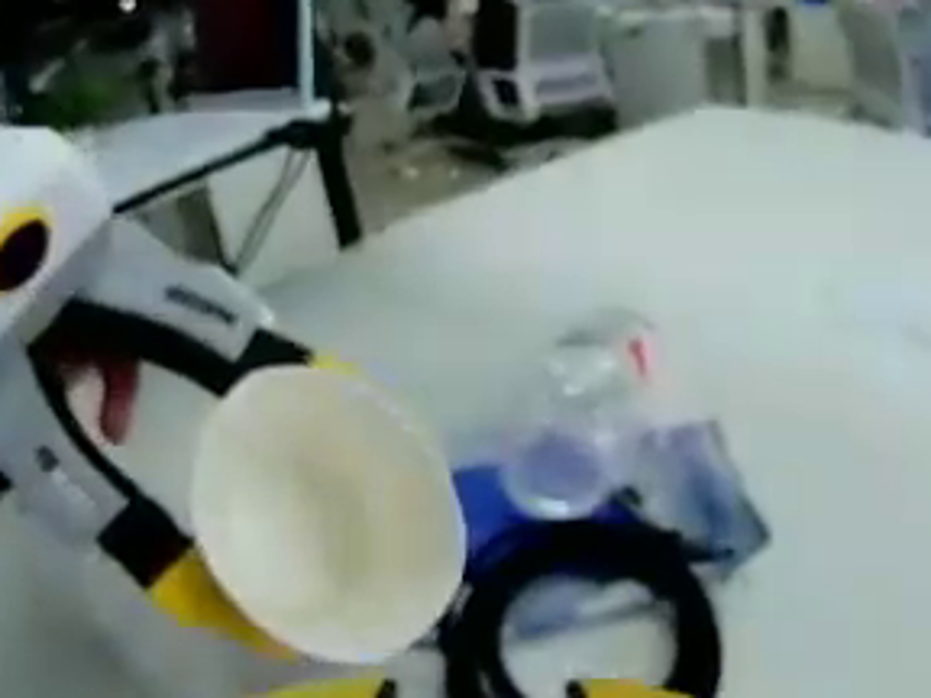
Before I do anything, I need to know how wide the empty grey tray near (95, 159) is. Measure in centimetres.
not found
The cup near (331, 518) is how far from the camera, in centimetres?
18.4 cm
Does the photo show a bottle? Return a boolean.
true
